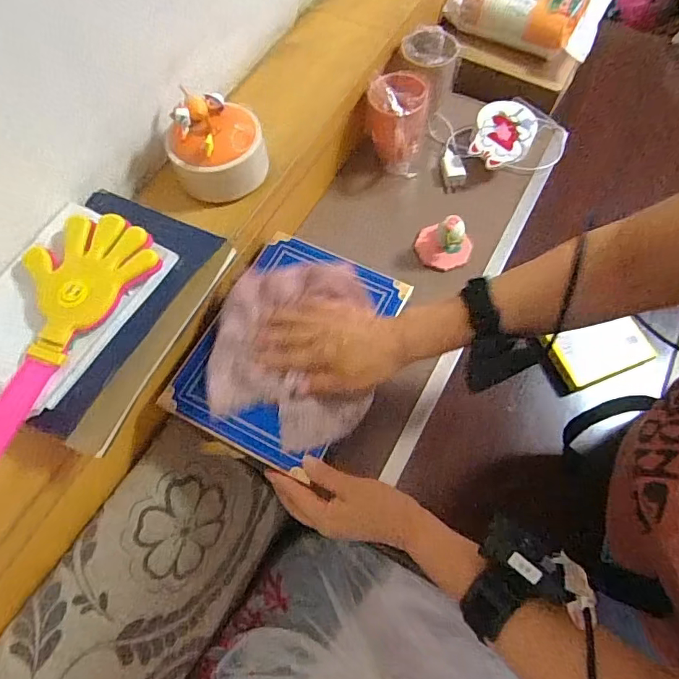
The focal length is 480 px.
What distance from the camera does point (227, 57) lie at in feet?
2.234

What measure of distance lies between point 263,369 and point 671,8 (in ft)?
4.373

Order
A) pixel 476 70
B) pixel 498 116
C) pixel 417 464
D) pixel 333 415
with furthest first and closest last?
pixel 476 70
pixel 498 116
pixel 417 464
pixel 333 415

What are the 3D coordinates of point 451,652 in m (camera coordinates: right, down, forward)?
(0.169, 0.472, 0.722)

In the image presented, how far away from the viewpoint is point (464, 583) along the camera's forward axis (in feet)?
1.315

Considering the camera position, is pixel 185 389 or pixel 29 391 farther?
pixel 185 389

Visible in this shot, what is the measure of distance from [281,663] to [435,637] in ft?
0.767

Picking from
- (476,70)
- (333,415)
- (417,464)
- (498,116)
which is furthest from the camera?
(476,70)

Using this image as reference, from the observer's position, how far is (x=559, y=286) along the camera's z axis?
43.8 cm

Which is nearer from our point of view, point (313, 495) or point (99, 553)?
point (313, 495)

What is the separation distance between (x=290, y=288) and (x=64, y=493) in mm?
328

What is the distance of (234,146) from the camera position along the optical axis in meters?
0.559

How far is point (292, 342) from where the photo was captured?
53.9cm

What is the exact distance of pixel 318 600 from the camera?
29.28 inches

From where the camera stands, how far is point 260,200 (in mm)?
611

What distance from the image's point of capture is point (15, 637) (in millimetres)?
493

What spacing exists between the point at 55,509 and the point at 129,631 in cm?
17.1

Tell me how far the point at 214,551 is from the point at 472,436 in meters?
0.390

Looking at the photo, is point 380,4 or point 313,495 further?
point 380,4

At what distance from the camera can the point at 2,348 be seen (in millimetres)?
467

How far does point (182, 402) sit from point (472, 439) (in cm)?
41.4

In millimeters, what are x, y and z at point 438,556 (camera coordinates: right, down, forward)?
(86, 190, 419)

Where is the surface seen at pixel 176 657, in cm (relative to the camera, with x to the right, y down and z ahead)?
(-21.0, 41.1, 61.8)
